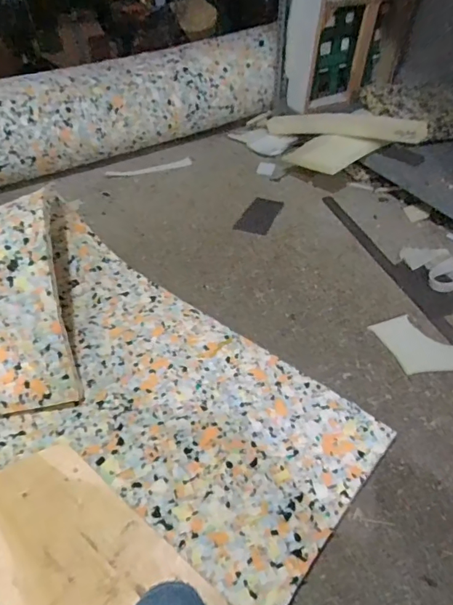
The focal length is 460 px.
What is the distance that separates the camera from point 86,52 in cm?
209.7

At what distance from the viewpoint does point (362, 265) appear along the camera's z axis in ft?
4.149

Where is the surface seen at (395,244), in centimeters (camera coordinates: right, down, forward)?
(51.8, -17.8, 140.0)

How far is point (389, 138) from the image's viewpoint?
55.43 inches

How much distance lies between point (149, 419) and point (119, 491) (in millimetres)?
148

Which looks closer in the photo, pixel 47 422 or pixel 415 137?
pixel 47 422

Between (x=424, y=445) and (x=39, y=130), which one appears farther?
(x=39, y=130)

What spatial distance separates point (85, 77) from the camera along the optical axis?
151.7cm

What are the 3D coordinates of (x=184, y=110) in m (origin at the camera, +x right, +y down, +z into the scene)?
(-0.149, -0.679, 1.617)

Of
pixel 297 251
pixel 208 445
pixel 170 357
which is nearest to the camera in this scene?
pixel 208 445

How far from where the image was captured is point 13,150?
1414 mm

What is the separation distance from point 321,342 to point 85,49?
1.839 m

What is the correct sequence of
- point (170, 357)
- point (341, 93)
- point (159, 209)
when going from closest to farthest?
point (170, 357) → point (159, 209) → point (341, 93)

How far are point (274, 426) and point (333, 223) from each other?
738 mm

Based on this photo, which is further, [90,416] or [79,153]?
[79,153]

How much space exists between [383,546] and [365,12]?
1590 mm

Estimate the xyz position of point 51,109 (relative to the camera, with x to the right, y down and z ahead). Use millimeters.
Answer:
(-548, -602, 1431)

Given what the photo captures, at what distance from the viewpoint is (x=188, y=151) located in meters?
1.720

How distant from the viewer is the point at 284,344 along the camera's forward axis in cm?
107.5

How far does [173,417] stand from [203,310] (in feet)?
1.062

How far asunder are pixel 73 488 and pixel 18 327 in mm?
313

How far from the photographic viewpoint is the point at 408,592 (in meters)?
0.726

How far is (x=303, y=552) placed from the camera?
0.736m
